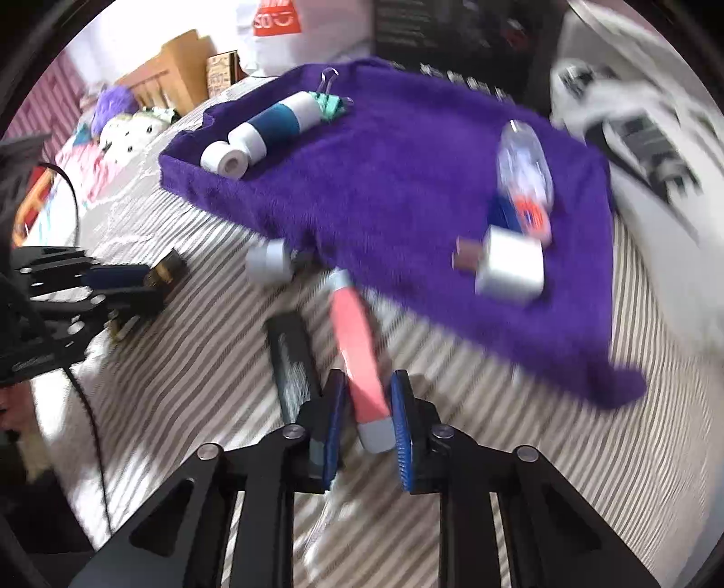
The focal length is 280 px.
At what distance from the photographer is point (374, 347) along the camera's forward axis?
13.1 centimetres

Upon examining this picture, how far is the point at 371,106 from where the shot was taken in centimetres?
21.7

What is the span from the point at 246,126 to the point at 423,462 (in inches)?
9.01

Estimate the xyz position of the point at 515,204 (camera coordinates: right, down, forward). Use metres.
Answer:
(0.084, -0.059, 0.136)

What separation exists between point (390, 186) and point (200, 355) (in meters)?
0.155

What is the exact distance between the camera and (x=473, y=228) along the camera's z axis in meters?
0.153

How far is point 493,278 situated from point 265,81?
0.422 m

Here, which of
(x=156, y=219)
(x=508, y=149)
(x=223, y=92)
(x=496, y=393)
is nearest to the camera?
(x=496, y=393)

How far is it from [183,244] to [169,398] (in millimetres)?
109

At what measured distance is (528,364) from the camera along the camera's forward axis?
3.99 inches

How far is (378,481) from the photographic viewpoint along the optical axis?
106mm

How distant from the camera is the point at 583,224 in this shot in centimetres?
13.2

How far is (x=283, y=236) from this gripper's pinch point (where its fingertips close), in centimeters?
8.8

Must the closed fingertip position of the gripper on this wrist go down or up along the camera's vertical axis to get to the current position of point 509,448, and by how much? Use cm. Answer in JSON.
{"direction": "down", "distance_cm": 3.0}

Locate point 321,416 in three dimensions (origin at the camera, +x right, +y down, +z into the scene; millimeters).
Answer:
(-16, 36, 88)

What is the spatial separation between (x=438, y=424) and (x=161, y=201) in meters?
0.276

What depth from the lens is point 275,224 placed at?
0.441 ft

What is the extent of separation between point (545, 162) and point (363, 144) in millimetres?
134

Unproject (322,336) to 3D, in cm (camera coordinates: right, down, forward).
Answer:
(-2.2, 1.4, 13.5)

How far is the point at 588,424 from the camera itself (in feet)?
0.350

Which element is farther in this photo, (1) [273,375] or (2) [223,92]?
(2) [223,92]

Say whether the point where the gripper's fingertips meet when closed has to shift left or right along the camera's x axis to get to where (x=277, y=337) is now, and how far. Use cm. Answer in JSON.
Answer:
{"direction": "left", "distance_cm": 4.4}

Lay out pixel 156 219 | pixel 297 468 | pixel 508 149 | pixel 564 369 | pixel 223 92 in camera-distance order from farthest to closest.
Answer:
pixel 223 92 > pixel 156 219 > pixel 508 149 > pixel 564 369 > pixel 297 468

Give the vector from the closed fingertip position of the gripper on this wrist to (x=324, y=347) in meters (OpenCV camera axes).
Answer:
(-0.022, -0.017, 0.004)

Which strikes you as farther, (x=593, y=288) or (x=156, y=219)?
(x=156, y=219)

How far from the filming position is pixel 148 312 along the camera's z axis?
0.136m

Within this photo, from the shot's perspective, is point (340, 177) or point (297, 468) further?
point (340, 177)
